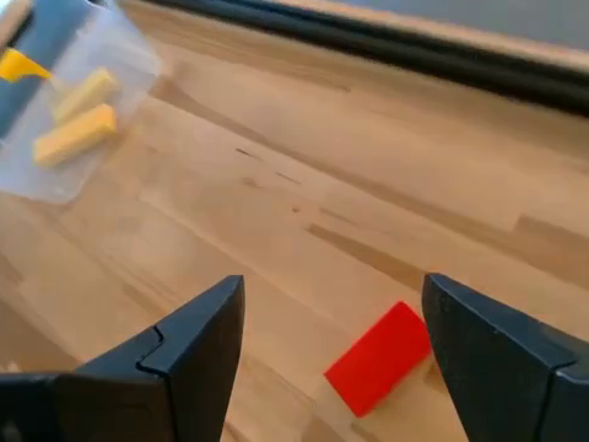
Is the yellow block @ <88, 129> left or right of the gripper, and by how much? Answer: Left: 0.216 m
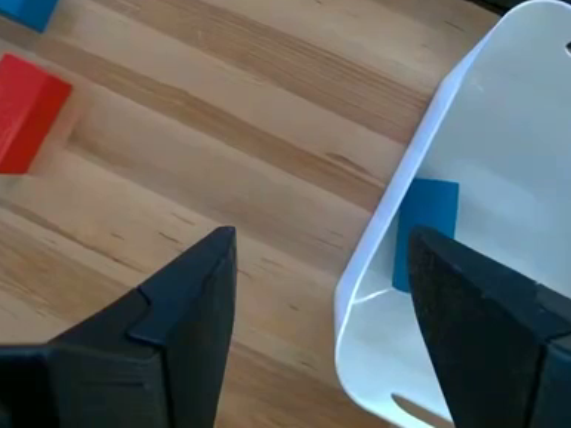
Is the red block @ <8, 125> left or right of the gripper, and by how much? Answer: Left: 0.158 m
